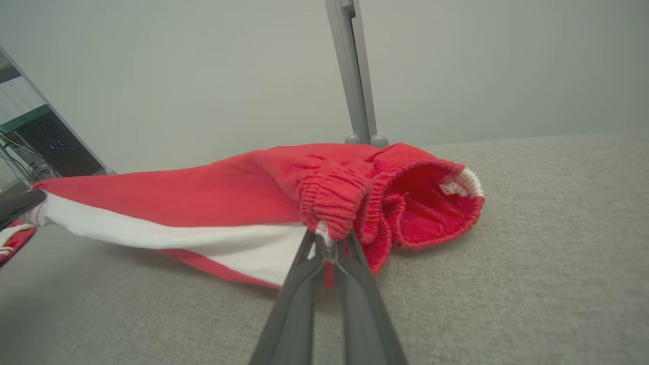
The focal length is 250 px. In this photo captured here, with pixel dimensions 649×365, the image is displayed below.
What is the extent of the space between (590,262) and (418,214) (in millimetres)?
90

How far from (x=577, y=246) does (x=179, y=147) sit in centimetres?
91.5

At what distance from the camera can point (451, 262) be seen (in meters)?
0.14

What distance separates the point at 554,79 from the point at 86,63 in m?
1.09

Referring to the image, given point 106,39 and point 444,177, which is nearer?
point 444,177

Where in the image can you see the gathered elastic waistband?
[335, 202]

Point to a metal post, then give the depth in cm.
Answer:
(355, 71), 51.4 cm

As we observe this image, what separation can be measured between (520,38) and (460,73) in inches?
3.88

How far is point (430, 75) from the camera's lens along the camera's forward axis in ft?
1.53

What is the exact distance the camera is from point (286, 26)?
0.49m

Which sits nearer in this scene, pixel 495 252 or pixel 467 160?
pixel 495 252

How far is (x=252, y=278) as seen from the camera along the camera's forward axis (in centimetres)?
14.6

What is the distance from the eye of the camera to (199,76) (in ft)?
1.99

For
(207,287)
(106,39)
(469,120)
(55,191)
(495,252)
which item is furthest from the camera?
(106,39)

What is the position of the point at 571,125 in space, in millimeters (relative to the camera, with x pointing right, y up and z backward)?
(468, 145, -450)

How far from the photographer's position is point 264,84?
1.907 feet

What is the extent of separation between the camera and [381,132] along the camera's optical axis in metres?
0.57

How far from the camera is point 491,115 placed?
0.48 m

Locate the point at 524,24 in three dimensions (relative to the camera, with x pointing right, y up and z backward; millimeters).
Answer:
(319, 283, -376)
